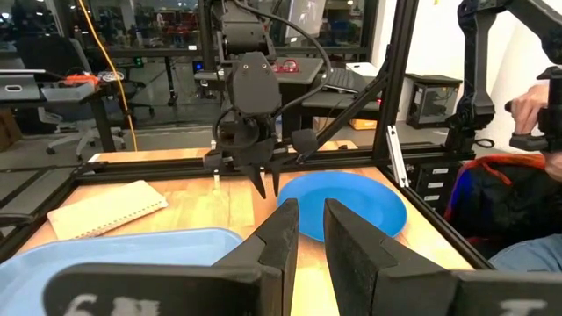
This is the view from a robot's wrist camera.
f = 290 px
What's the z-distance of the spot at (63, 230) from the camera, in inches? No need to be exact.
Approximately 19 inches.

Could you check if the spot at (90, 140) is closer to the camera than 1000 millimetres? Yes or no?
no

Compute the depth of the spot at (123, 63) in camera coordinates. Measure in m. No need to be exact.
About 3.33 metres from the camera.

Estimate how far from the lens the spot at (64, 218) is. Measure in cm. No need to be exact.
Close to 51 centimetres.

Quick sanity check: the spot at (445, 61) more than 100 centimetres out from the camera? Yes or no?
yes

